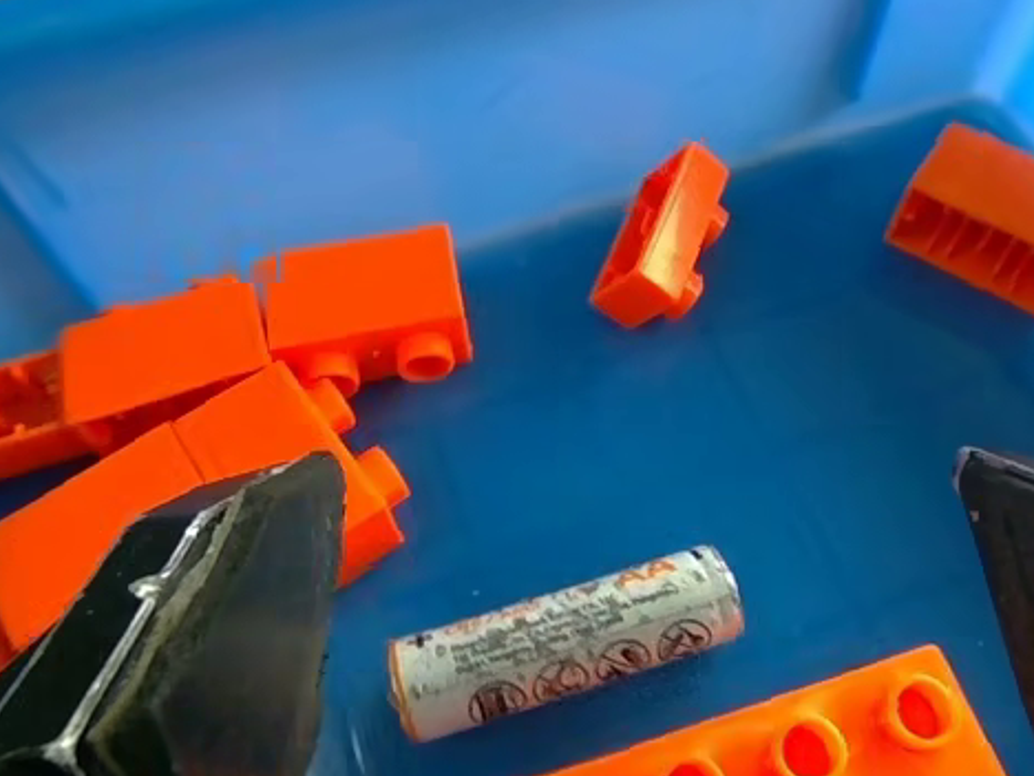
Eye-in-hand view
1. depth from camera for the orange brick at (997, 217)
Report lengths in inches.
Maybe 5.8 in.
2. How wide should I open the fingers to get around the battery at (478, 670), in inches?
About 0.5 in across.
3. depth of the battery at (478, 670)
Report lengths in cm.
About 11.6 cm.
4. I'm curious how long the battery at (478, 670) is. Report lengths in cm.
close to 4.8 cm
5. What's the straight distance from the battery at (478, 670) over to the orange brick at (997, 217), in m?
Roughly 0.112 m in a straight line.
